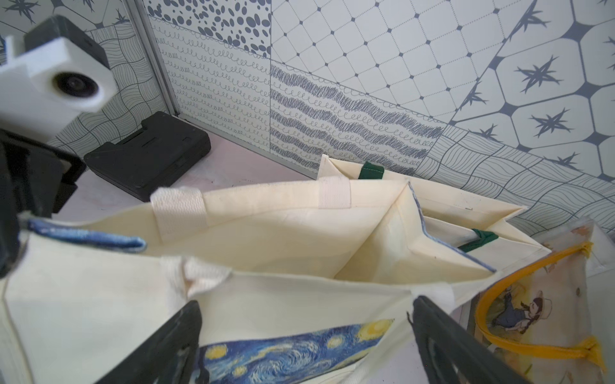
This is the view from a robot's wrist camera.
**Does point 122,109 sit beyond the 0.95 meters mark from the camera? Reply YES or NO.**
NO

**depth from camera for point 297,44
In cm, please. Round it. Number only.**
46

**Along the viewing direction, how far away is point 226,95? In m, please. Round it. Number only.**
0.63

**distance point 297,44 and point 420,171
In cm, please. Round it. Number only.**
39

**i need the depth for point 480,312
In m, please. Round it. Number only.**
0.40

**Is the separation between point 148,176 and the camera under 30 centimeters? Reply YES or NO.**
NO

